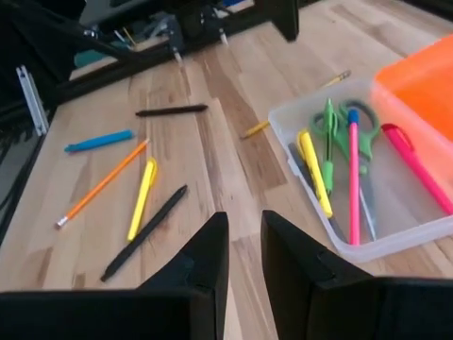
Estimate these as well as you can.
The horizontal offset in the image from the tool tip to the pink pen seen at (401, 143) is 0.184 m to the right.
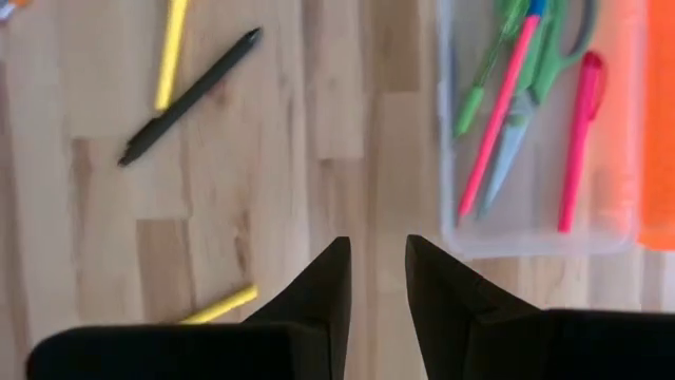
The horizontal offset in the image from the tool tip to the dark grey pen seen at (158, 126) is 0.147 m to the left.
